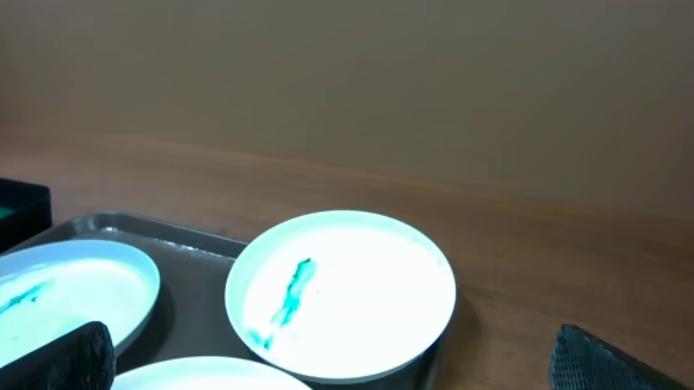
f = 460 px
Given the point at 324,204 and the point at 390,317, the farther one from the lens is the point at 324,204.
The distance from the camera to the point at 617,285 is 43.5 cm.
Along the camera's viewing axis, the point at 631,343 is 36.8 cm out.
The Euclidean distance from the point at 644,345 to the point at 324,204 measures 34.3 cm.
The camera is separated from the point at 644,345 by 36.6 cm.
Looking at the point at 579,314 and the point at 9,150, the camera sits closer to the point at 579,314.
